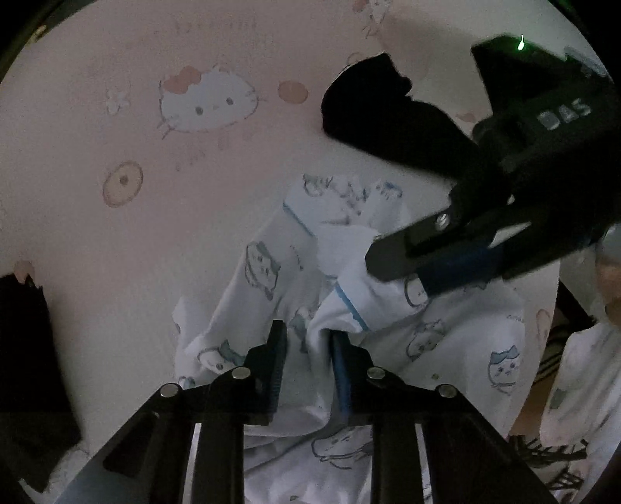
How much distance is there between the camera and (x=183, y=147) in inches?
11.90

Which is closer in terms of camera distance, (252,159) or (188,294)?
(188,294)

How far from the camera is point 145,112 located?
0.263 m

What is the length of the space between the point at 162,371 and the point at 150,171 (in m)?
0.278

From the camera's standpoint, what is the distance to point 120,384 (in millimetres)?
178

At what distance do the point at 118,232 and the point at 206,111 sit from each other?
0.793ft

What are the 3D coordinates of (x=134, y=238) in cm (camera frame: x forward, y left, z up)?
(25.6, 23.4, 3.3)

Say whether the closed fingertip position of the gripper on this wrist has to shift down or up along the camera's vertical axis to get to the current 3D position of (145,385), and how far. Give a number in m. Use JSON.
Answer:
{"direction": "down", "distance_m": 0.093}

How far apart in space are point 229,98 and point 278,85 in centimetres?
10.2

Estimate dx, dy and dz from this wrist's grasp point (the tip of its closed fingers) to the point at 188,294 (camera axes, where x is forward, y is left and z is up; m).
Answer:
(0.102, 0.129, 0.001)

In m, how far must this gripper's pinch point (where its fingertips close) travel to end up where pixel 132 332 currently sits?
0.222

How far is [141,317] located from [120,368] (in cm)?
7.0

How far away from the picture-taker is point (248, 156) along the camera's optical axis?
319 millimetres

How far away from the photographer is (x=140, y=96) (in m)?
0.246

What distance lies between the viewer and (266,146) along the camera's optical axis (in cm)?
32.9

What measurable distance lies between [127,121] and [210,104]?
0.148 m

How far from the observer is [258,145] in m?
0.328

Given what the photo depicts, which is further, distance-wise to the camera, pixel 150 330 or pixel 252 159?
pixel 252 159

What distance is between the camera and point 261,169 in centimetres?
31.4

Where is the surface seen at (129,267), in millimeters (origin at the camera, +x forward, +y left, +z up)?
(242, 228, -6)

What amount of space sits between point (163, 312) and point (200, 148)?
245 mm

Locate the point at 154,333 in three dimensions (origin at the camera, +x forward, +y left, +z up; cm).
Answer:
(21.1, 16.8, -7.7)

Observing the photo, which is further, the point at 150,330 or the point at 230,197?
the point at 230,197

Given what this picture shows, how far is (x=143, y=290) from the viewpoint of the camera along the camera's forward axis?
0.766ft
